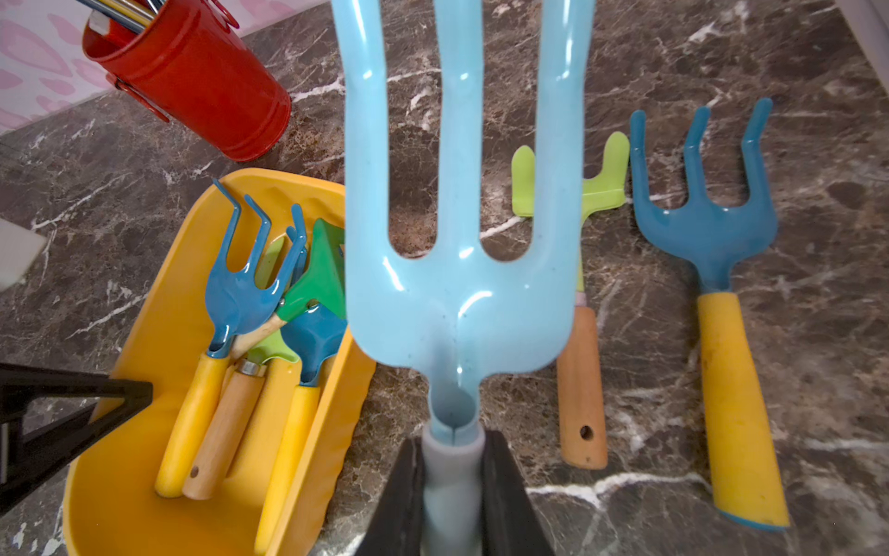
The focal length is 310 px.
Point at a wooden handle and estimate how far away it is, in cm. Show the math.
Location: (581, 406)
Edges: (558, 390), (601, 386)
Span in the image = √((601 − 558)² + (390 − 386)²) = 43 px
Physical span ≈ 2.3 cm
Distance from the camera = focal length × physical span ÷ span in the image = 310 × 2.3 ÷ 43 = 16.6 cm
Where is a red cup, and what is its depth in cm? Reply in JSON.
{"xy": [186, 68], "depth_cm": 24.3}
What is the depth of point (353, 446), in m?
0.220
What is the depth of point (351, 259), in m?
0.085
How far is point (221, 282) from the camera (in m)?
0.229
